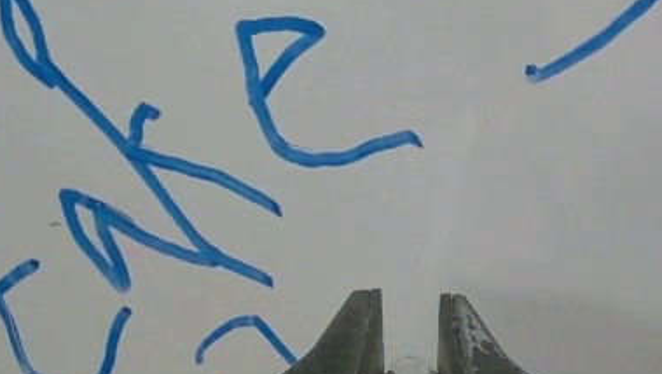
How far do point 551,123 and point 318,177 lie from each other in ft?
0.195

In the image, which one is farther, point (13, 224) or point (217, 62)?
point (13, 224)

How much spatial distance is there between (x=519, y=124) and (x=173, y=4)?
91mm

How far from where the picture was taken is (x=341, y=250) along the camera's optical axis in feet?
0.647

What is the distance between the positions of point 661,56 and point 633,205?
0.036 meters

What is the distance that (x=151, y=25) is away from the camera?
19.6cm

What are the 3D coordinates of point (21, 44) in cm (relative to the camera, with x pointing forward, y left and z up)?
(20.5, 7.9, 3.7)

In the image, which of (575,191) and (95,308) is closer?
(575,191)

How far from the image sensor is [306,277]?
0.201 meters

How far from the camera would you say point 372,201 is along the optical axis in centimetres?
19.3

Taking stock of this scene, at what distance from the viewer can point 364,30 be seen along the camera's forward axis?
185 millimetres

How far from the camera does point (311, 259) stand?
199 mm

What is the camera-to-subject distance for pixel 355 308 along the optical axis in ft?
0.432

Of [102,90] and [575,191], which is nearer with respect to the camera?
[575,191]

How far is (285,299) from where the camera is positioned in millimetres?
203

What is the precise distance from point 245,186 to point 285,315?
0.118ft

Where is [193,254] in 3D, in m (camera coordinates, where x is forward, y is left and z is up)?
(0.206, 0.036, -0.018)

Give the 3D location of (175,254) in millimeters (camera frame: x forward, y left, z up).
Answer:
(207, 40, -18)

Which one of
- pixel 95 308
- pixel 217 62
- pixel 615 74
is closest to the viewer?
pixel 615 74

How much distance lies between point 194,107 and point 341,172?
4.1cm

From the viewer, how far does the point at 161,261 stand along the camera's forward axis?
8.21 inches

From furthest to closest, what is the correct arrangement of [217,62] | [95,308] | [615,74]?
[95,308], [217,62], [615,74]

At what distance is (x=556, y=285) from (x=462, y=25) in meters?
0.069
